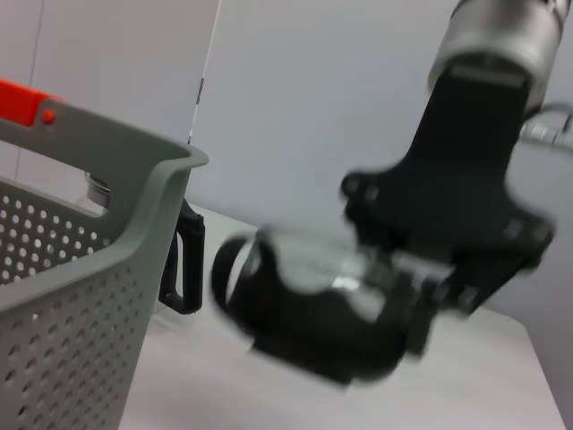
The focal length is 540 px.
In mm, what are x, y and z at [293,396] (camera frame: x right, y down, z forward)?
(10, 146, 450)

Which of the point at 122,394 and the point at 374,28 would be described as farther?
the point at 374,28

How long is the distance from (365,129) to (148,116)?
0.32 m

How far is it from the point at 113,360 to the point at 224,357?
21.0 centimetres

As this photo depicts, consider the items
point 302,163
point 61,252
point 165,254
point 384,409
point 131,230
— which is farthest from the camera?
point 302,163

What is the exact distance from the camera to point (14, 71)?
1.712 feet

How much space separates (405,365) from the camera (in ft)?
1.83

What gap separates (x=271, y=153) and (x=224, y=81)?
13.5 cm

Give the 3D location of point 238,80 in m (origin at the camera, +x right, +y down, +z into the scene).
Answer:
(-0.066, -0.217, 0.856)

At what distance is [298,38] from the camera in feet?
2.70

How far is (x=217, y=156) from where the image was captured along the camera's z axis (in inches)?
35.13

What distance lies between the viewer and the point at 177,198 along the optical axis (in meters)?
0.28

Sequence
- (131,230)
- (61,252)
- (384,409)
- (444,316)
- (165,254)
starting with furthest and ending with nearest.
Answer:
(444,316) → (384,409) → (61,252) → (165,254) → (131,230)

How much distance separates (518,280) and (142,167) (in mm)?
681

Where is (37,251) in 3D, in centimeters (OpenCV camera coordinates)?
(-16.0, 2.2, 36.2)

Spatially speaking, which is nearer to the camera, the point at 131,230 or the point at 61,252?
the point at 131,230

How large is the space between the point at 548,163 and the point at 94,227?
2.218 ft

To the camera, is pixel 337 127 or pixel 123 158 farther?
pixel 337 127

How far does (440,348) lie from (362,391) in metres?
0.18

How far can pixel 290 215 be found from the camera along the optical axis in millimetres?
890

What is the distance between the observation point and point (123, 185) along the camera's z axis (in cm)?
33.3

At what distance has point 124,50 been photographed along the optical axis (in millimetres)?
671

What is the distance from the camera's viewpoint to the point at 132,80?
2.312 ft
